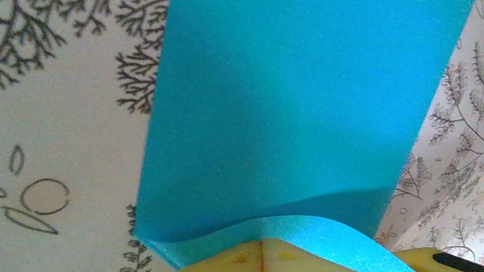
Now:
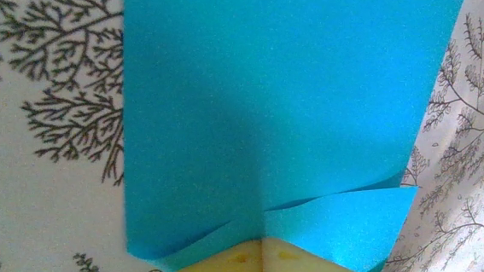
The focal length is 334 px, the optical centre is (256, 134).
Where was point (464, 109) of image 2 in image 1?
[466, 130]
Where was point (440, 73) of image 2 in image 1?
[449, 92]
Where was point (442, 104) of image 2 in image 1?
[448, 121]
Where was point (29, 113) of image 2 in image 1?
[120, 64]
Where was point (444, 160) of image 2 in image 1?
[444, 177]
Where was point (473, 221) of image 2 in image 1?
[463, 243]
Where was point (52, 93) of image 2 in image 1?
[141, 49]
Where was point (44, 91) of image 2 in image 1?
[136, 46]
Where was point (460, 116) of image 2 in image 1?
[462, 136]
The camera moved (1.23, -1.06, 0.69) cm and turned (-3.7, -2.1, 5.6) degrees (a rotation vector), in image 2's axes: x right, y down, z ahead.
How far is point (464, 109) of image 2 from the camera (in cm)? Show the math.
Same point in image 1: (466, 130)
Lens distortion: small
Corrected for the turn = (466, 130) rotated by (3.7, 2.1, -5.6) degrees = (482, 86)
Disparity in y = 86 − 109 = -23 px
Pixels from centre = 86 − 134 = -48 px
Depth = (focal length × move down − pixels from centre × move ahead) ÷ disparity = (334 × (-1.06) − (-48) × 0.69) ÷ (-23) = (-354.04 − (-33.12)) ÷ (-23) = -320.92 ÷ (-23) = 14.0 cm
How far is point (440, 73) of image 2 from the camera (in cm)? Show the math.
Same point in image 1: (449, 92)
Lens distortion: small
Corrected for the turn = (449, 92) rotated by (3.7, 2.1, -5.6) degrees = (462, 49)
Disparity in y = 49 − 73 = -24 px
Pixels from centre = 49 − 134 = -85 px
Depth = (focal length × move down − pixels from centre × move ahead) ÷ disparity = (334 × (-1.06) − (-85) × 0.69) ÷ (-24) = (-354.04 − (-58.65)) ÷ (-24) = -295.39 ÷ (-24) = 12.3 cm
